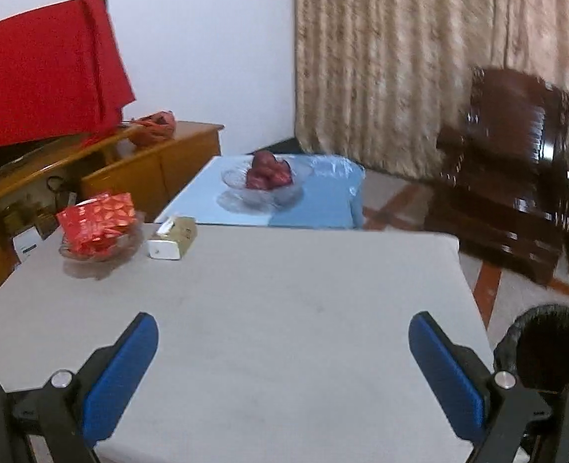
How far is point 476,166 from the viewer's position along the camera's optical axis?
1.641m

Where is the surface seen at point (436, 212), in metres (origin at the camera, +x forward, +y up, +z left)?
(1.483, 0.102, -0.809)

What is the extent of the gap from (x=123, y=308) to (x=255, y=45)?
2271mm

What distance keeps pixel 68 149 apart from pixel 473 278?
196.0cm

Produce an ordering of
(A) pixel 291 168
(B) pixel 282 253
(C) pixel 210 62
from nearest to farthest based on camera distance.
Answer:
(B) pixel 282 253 < (A) pixel 291 168 < (C) pixel 210 62

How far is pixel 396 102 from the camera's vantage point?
7.072 feet

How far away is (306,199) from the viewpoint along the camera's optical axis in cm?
95.1

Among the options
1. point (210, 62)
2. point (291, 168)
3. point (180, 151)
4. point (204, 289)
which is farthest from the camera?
point (210, 62)

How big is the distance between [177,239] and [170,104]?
1.442m

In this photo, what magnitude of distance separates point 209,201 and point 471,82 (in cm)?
177.9

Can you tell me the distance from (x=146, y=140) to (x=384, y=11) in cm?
196.7

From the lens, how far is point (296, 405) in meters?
0.401

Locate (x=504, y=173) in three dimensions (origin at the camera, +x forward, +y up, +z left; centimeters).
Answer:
(154.7, 36.8, -139.3)

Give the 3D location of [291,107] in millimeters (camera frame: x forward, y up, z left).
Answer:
(2715, 1160, -68)

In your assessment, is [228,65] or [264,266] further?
[228,65]

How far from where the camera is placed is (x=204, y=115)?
2.011 metres

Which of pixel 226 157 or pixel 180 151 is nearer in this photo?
pixel 226 157

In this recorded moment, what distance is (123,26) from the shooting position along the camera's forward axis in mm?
1298

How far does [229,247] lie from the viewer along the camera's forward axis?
755mm

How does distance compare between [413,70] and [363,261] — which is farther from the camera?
[413,70]

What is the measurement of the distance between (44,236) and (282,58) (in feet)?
7.547

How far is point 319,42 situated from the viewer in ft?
7.484

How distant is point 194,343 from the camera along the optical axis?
508mm
